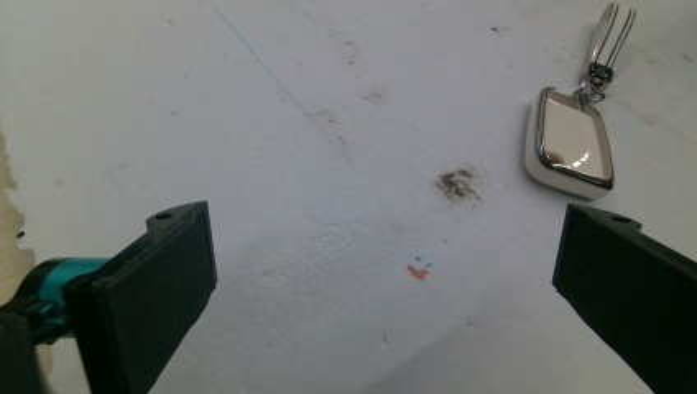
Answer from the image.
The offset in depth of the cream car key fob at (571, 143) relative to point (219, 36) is -0.052 m.
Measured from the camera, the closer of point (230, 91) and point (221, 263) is point (221, 263).
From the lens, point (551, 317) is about 0.149 m away.
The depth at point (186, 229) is 0.079 m.
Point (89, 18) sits 0.236 m from the camera.
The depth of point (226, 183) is 0.172 m.
